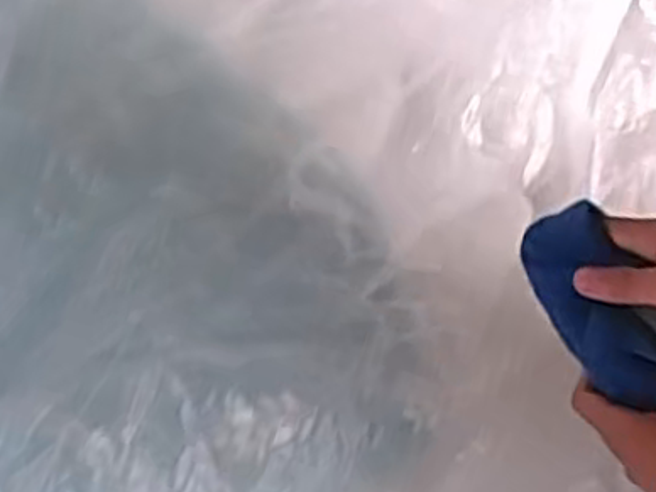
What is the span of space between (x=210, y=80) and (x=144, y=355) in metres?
0.182

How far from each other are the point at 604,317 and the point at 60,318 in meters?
0.319

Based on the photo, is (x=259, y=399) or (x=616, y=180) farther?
(x=616, y=180)

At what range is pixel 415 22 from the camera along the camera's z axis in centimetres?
82.6

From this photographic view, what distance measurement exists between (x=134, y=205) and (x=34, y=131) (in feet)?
0.239

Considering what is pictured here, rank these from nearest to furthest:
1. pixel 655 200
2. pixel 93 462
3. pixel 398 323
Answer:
pixel 93 462
pixel 398 323
pixel 655 200

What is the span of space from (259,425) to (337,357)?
2.57 inches

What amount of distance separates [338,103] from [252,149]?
0.097 m

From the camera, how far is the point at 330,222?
726 mm

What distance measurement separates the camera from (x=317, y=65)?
2.512ft

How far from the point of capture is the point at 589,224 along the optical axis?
0.648 meters

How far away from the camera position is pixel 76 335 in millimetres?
654

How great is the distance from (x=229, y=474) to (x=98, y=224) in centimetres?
17.9

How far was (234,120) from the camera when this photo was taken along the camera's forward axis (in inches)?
28.02

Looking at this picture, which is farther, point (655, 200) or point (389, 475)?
point (655, 200)

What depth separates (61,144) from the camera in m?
0.637

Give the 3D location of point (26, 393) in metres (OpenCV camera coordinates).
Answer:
(-0.176, 0.086, 0.647)

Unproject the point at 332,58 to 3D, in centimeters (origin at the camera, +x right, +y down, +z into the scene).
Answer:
(0.3, -13.4, 77.6)

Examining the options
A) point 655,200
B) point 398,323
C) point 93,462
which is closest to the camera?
point 93,462

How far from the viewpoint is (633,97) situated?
34.83 inches

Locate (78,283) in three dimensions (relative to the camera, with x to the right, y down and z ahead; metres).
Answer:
(-0.148, 0.022, 0.654)

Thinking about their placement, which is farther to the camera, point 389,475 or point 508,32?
point 508,32

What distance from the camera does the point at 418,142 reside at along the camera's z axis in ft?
2.764
